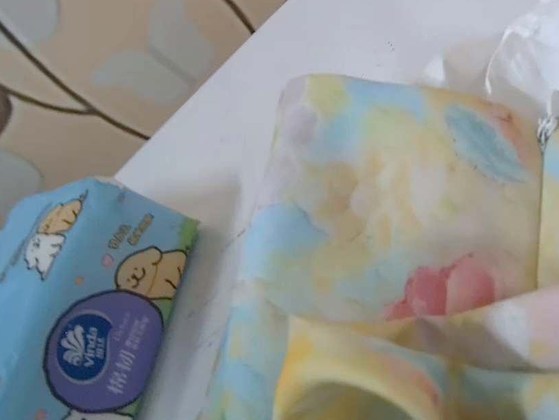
- far object point (525, 0) vs point (183, 140): point (183, 140)
- direct distance point (436, 305)–point (525, 0): 13.3 centimetres
- depth reading for point (480, 212): 12.9 centimetres
- point (455, 307) camera distance: 11.9 centimetres
- camera-to-point (436, 305) distance: 12.2 centimetres
